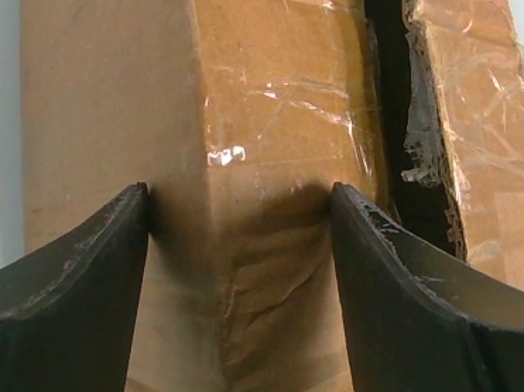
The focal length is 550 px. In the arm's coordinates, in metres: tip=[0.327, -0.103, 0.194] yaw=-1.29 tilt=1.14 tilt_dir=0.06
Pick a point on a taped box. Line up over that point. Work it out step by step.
Taped box: pixel (127, 30)
Going straight down, the gripper lands at: (236, 184)
Gap right in the image ≈ -0.027 m
Gap up in the image ≈ 0.046 m
Image right, in the arm's axes = (cos(yaw), sin(yaw)) = (cos(-1.29), sin(-1.29)) = (0.277, -0.961)
Image up, in the arm's axes = (-sin(yaw), cos(yaw)) = (0.961, 0.277)
Move = gap right × image right + gap up × image up = -0.027 × (0.277, -0.961) + 0.046 × (0.961, 0.277) = (0.037, 0.039) m
Target = tip + move = (0.327, -0.103) + (0.037, 0.039) = (0.364, -0.064) m
Length of the move = √(0.037² + 0.039²) = 0.054 m
Lined up to begin with (within 0.02 m)? 0.054 ≥ 0.02, so no
